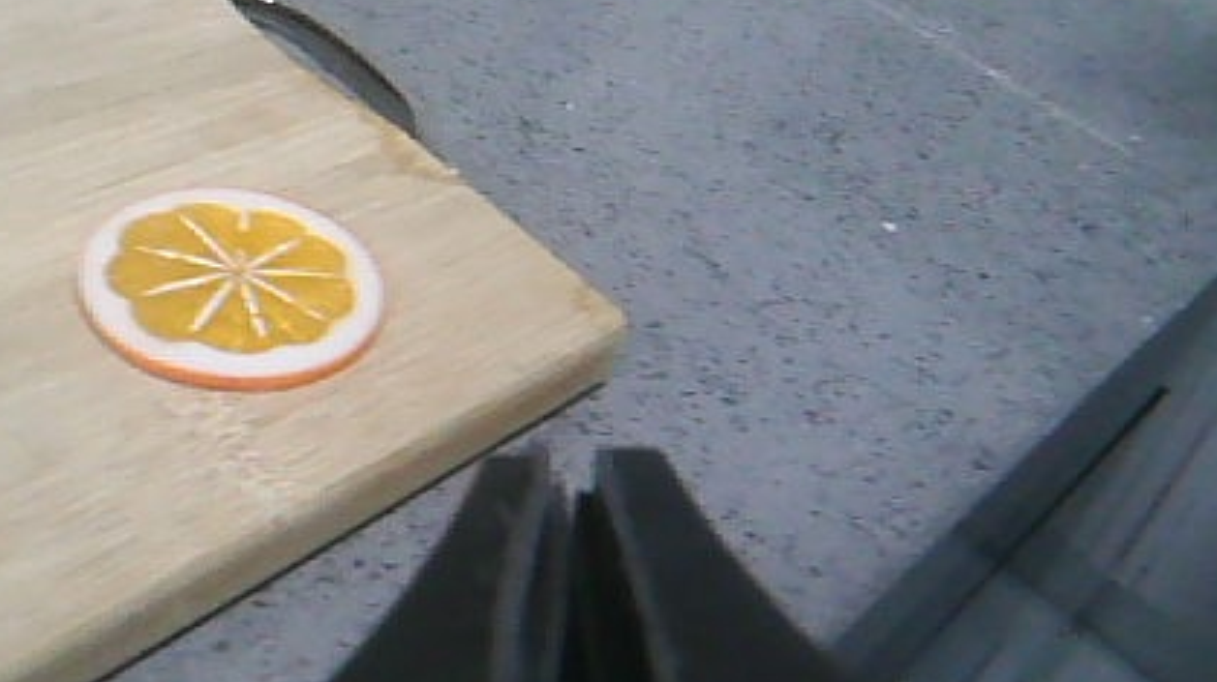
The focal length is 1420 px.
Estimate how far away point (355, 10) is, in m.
0.409
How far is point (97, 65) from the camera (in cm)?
33.2
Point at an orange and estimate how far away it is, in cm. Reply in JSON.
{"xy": [213, 285], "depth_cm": 27.9}
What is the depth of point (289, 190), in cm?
31.2
